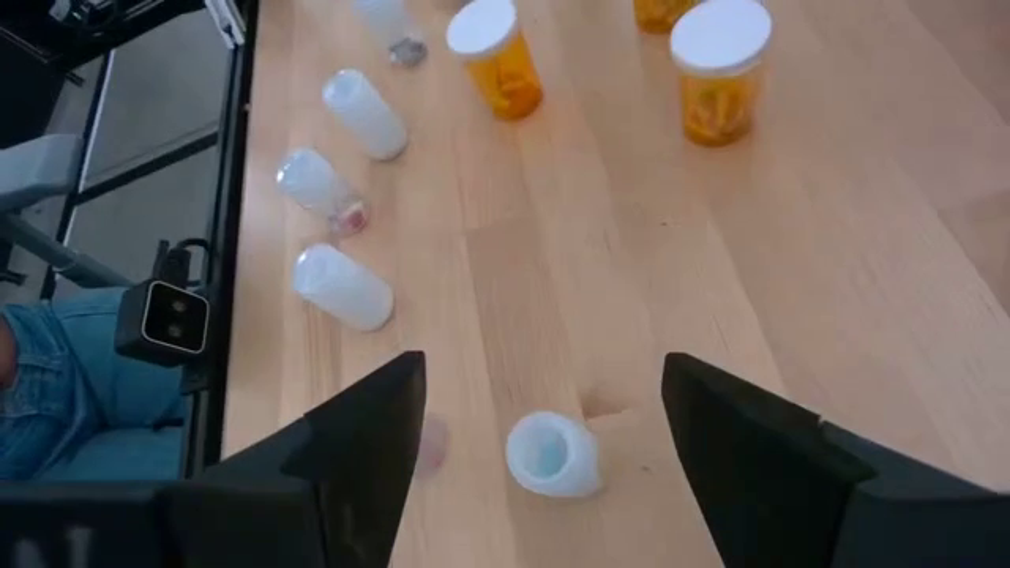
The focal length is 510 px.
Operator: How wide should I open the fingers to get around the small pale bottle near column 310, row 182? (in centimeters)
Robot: Roughly 2.8 centimeters
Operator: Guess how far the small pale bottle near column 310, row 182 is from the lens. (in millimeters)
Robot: Roughly 317 millimeters
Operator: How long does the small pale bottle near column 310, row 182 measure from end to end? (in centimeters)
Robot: Roughly 6.7 centimeters
